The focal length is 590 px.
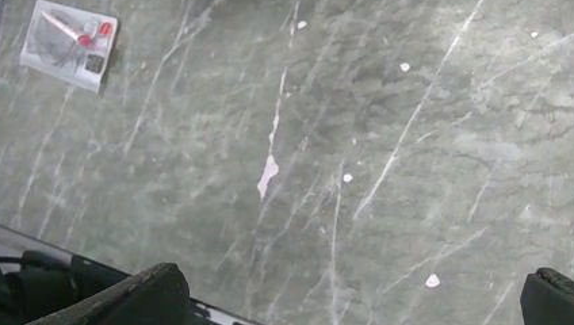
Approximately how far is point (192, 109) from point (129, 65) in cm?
11.6

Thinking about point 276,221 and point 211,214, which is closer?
point 276,221

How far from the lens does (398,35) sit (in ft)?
1.465

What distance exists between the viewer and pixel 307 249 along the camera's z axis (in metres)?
0.474

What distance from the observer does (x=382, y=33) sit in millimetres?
456

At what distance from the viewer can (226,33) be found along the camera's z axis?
22.31 inches

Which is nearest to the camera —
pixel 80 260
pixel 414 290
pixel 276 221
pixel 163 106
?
pixel 414 290

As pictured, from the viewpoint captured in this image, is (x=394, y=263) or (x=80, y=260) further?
(x=80, y=260)

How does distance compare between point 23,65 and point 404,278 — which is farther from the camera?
point 23,65

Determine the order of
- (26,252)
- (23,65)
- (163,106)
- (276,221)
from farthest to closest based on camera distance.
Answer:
(23,65), (26,252), (163,106), (276,221)

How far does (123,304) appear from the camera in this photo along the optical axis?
4.64 inches

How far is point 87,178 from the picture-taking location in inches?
26.67

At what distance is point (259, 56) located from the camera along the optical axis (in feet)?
1.762

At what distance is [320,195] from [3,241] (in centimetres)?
48.0

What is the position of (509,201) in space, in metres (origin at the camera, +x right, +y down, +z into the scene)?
(0.148, 0.025, 0.373)

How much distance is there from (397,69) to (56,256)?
458 mm

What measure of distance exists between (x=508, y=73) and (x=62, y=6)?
1.827 feet

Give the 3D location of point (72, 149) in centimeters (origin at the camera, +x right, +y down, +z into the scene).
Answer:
(-23.6, -1.3, 70.2)

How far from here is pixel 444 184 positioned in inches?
15.93

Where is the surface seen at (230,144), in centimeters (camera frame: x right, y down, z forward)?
(-4.8, -1.6, 54.4)

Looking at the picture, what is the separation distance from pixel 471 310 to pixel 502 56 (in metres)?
0.175

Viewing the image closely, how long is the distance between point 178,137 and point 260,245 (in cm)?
15.1

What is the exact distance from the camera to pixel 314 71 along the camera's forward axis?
0.495 meters
